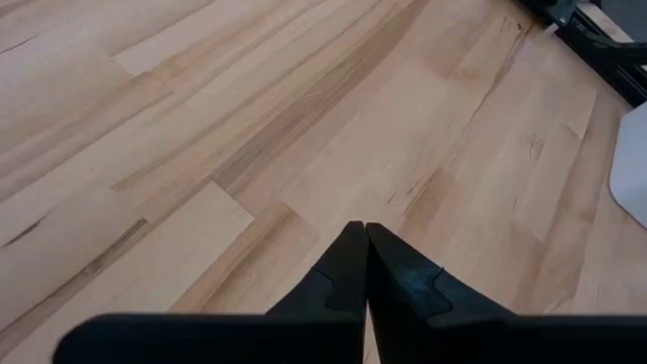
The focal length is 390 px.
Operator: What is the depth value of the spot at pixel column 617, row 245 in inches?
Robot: The depth of the spot at pixel column 617, row 245 is 17 in.
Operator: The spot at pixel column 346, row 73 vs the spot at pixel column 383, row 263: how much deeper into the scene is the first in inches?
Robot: The spot at pixel column 346, row 73 sits deeper in the scene than the spot at pixel column 383, row 263, by 11 in.
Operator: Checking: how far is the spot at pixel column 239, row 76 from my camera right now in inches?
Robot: The image puts the spot at pixel column 239, row 76 at a depth of 13 in.
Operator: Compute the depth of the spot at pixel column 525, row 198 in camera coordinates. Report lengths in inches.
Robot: The camera sees the spot at pixel column 525, row 198 at a depth of 16 in.
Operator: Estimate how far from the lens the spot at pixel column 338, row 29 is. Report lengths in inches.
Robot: From the lens, the spot at pixel column 338, row 29 is about 15 in away.
